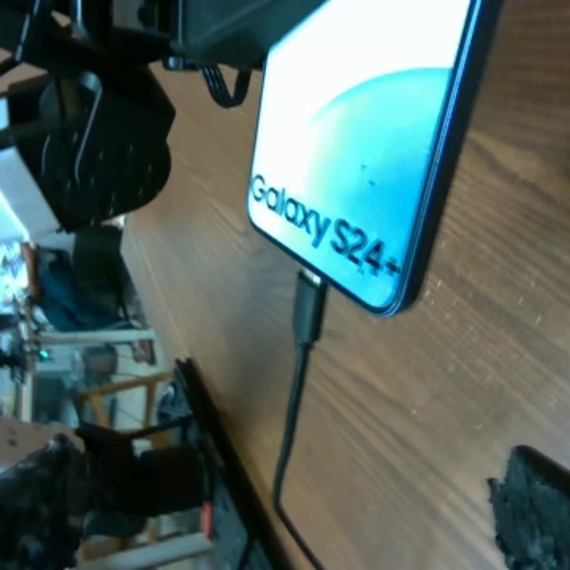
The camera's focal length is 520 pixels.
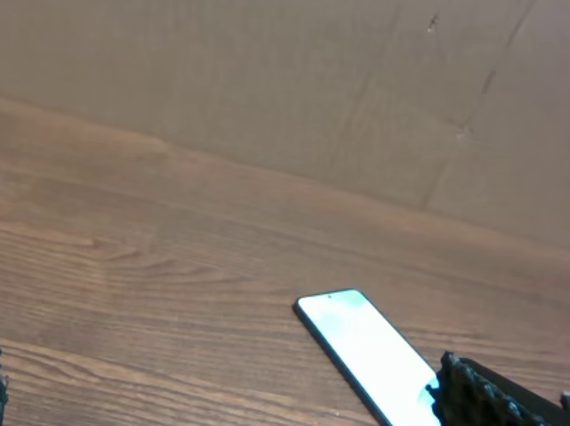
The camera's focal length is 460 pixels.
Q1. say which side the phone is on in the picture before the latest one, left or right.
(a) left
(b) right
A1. (b) right

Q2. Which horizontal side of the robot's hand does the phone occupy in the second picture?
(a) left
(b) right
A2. (b) right

